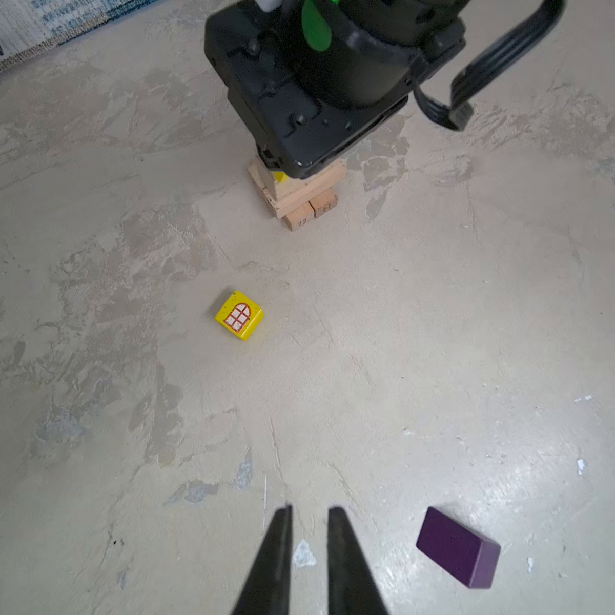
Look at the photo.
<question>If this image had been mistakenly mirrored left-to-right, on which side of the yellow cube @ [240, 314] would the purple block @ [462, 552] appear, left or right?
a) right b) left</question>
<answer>b)</answer>
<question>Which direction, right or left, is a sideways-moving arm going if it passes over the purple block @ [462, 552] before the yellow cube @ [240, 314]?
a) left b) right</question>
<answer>a)</answer>
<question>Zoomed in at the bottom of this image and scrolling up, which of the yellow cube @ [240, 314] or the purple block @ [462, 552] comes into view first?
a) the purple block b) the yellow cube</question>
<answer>a)</answer>
